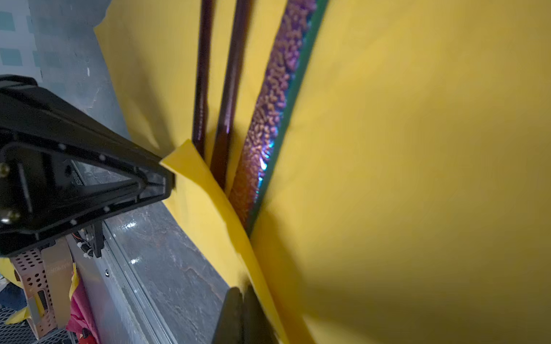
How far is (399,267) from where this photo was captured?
6.4 cm

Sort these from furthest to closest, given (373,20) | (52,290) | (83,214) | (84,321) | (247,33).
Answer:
(52,290) → (84,321) → (83,214) → (247,33) → (373,20)

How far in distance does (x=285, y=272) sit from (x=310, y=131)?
0.048 meters

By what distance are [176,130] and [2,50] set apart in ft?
1.941

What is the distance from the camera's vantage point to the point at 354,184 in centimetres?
6.6

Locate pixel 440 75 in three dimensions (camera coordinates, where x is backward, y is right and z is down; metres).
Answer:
(-0.051, 0.031, -0.017)

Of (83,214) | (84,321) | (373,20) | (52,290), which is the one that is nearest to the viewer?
(373,20)

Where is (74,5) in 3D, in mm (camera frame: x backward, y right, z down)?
(-190, -179, -139)

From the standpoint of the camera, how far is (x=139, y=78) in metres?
0.128

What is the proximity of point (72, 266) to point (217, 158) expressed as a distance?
674 mm

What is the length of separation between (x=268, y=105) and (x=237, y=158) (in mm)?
26

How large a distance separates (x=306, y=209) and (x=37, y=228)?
0.120 m

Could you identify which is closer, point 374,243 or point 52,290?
point 374,243

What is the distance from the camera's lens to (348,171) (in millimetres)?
66

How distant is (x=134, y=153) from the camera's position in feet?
0.354

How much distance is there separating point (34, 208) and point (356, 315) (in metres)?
0.138

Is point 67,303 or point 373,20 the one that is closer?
point 373,20

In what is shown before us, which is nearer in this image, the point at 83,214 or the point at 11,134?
the point at 11,134

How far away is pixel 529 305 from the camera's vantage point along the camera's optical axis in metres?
0.051

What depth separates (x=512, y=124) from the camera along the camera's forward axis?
47 millimetres

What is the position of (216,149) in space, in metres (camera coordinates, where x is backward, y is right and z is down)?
(-0.096, -0.024, -0.009)

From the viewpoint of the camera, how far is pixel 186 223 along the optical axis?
0.406 feet

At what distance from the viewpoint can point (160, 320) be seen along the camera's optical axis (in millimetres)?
195
